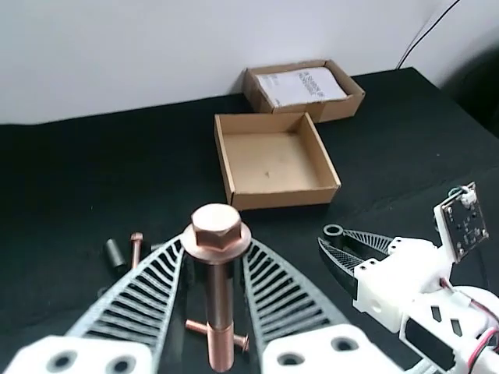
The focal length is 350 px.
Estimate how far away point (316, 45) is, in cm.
64.6
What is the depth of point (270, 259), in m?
0.10
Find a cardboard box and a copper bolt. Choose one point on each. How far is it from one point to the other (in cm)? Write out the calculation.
Cardboard box: at (276, 164), depth ~ 54.9 cm
Copper bolt: at (242, 342), depth ~ 37.2 cm
Difference across the image ~ 20.3 cm
Depth difference = 54.9 - 37.2 = 17.7 cm
Total distance = sqrt(difference across the image**2 + depth difference**2) = sqrt(20.3**2 + 17.7**2) = 26.9 cm
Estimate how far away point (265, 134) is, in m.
0.59
